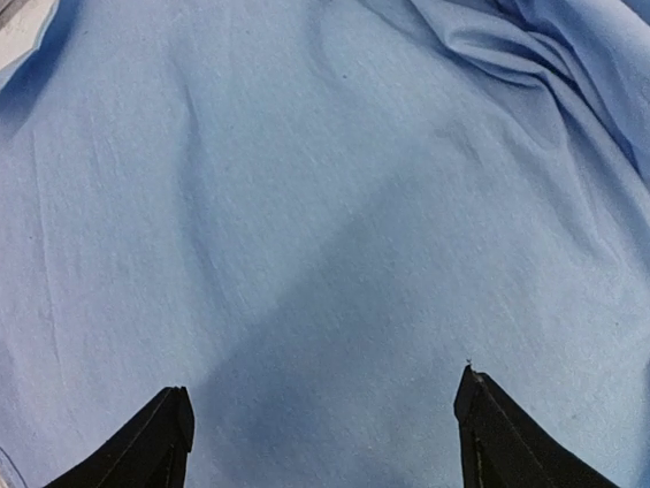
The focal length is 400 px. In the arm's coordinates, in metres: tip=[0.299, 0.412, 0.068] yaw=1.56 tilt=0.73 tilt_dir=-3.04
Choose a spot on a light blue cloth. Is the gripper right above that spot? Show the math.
Light blue cloth: at (289, 176)
Spot straight below the gripper: (329, 378)
Gap right in the image ~ -0.015 m
Gap up in the image ~ 0.084 m
Image right, in the arm's axes = (cos(yaw), sin(yaw)) = (cos(1.56), sin(1.56)) = (0.011, 1.000)
Image up, in the arm's axes = (-sin(yaw), cos(yaw)) = (-1.000, 0.011)
Move = gap right * image right + gap up * image up = -0.015 * (0.011, 1.000) + 0.084 * (-1.000, 0.011) = (-0.084, -0.014) m
Goal = tip + move = (0.299, 0.412) + (-0.084, -0.014) = (0.215, 0.398) m
Distance to move = sqrt((-0.084)**2 + (-0.014)**2) = 0.085 m
Lined up (within 0.02 m)? 0.085 >= 0.02, so no
